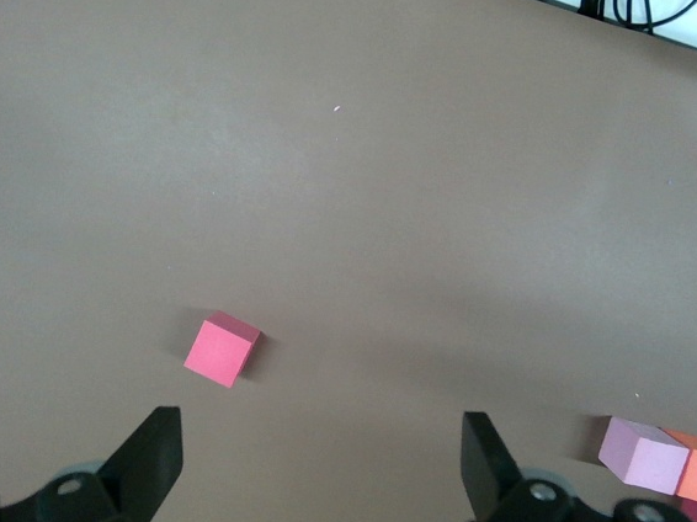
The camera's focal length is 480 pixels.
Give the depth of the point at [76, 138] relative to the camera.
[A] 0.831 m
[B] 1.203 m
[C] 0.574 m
[C]

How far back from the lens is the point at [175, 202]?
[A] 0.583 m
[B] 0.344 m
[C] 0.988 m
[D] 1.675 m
[A]

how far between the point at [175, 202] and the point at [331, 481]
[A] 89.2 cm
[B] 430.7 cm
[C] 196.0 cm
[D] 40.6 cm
[D]

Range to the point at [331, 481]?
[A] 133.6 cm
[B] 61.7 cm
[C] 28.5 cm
[B]

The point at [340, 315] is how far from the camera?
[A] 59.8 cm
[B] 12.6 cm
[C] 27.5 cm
[A]

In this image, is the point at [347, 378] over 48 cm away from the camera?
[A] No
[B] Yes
[B]

